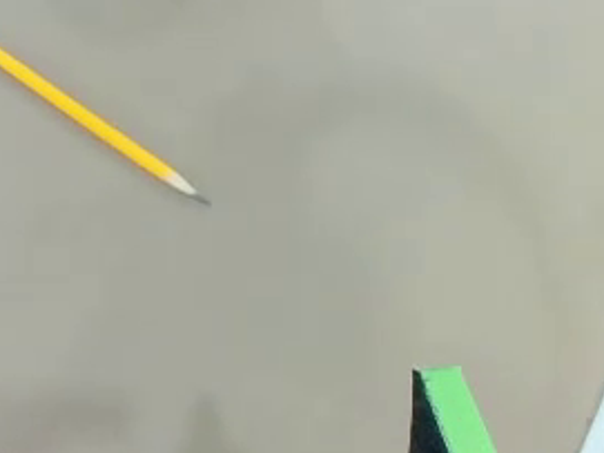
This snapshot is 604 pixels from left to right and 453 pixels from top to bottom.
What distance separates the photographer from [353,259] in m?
0.42

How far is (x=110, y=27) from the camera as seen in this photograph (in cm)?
41.6

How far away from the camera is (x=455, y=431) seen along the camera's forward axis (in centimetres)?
12.4

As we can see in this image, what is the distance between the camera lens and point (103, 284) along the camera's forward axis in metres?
0.38

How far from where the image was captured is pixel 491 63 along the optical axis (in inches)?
18.54

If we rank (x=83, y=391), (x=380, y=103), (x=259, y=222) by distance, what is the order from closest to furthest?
1. (x=83, y=391)
2. (x=259, y=222)
3. (x=380, y=103)

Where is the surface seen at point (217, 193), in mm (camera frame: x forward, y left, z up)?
(408, 43, 17)

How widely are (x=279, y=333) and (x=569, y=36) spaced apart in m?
0.27

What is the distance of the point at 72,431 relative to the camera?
0.36 m

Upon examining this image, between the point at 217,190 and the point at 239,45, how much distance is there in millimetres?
84

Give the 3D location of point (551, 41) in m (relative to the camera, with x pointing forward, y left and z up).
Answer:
(0.488, -0.160, 0.114)

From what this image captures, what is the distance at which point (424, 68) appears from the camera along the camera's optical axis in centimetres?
45.8

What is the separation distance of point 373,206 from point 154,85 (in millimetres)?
131

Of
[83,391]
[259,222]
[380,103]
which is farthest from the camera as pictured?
[380,103]

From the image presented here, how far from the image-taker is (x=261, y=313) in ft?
1.31

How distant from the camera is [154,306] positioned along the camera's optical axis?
15.17 inches

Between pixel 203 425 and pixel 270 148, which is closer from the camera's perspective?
pixel 203 425

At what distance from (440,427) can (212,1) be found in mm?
353

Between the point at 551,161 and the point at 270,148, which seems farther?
the point at 551,161

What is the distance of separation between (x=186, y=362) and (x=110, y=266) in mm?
59

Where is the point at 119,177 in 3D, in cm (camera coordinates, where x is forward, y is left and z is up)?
(39.7, 9.1, 2.4)

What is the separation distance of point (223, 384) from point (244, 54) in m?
0.18

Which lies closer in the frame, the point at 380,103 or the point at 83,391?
the point at 83,391
